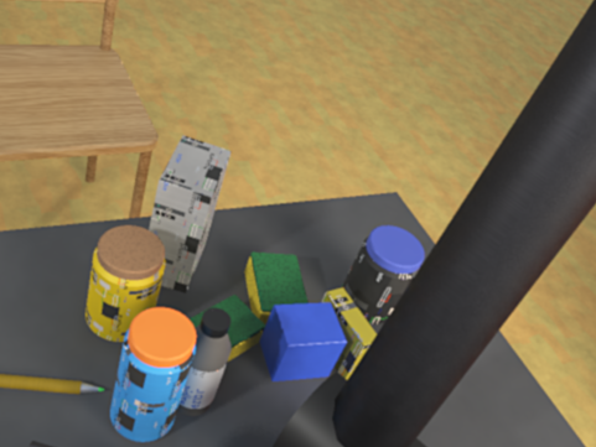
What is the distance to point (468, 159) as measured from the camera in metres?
2.86

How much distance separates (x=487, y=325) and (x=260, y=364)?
374 mm

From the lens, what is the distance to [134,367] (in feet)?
2.21

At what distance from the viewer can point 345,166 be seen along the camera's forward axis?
8.458 ft

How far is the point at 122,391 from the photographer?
71.1 cm

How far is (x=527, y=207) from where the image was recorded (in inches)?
20.48

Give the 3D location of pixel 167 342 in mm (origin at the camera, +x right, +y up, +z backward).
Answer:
(-125, -114, -676)

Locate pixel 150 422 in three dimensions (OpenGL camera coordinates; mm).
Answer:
(-153, -206, -728)

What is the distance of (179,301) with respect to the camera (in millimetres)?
913

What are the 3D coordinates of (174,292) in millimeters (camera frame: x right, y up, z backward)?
(-162, -91, -921)

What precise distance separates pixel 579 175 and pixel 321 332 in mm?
416

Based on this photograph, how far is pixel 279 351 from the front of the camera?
33.10 inches

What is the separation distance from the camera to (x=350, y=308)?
0.89 m

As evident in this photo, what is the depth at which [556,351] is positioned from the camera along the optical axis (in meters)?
2.19

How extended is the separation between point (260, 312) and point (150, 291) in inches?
6.32
